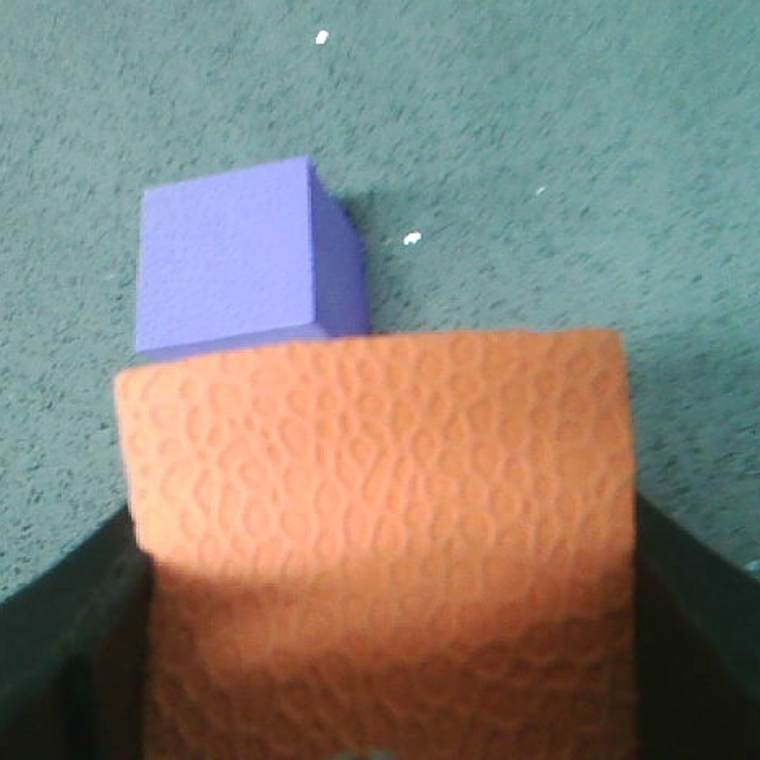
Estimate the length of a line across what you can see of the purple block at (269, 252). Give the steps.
Actual size ~ 8.1 cm
Endpoints: (138, 270), (360, 241)
Size in pixels = sqrt((360 - 138)**2 + (270 - 241)**2) = 224 px
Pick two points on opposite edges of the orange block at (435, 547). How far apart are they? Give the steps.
Actual size ~ 5.5 cm
Endpoints: (150, 554), (634, 543)
Size in pixels = sqrt((634 - 150)**2 + (554 - 543)**2) = 484 px
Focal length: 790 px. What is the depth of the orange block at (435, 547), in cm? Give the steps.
Distance from the camera = focal length * actual size / size in pixels = 790 * 5.5 / 484 = 9.0 cm
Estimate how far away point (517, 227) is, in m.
0.293
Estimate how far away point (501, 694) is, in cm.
8.8
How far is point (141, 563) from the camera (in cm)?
8.8
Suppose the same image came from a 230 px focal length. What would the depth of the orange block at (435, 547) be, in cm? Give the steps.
Distance from the camera = focal length * actual size / size in pixels = 230 * 5.5 / 484 = 2.6 cm
